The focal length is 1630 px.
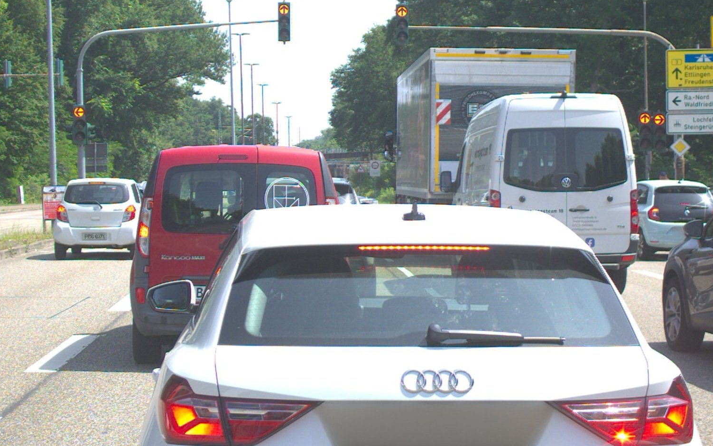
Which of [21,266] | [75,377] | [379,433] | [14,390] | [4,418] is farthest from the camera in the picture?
[21,266]

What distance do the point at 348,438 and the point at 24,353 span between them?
995 cm

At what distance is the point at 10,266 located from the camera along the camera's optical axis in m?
26.8

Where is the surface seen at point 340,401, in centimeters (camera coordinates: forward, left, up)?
(444, 4, -48)

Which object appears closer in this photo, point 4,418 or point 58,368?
point 4,418

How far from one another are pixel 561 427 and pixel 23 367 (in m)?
9.00

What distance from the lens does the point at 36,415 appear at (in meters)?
10.4

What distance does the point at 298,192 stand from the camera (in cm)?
1266

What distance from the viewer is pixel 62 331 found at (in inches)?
633

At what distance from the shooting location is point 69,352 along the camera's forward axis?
14.1 metres

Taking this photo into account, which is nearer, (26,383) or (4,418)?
(4,418)

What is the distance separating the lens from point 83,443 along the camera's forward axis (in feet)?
30.7

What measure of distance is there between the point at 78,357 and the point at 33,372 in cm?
101

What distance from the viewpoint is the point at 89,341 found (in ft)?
49.3

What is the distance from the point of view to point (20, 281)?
77.8 feet

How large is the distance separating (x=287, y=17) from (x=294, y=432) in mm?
43347

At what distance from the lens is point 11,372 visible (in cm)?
1273

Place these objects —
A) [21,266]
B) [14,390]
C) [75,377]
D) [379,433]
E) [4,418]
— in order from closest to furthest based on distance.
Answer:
[379,433] < [4,418] < [14,390] < [75,377] < [21,266]

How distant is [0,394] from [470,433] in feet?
24.1

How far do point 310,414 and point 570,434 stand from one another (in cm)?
72

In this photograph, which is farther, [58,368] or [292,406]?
[58,368]

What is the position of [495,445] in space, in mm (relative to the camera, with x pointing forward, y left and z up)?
(4496, -385, -610)

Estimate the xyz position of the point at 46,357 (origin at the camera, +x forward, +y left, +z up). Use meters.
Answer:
(13.62, 2.61, -1.12)
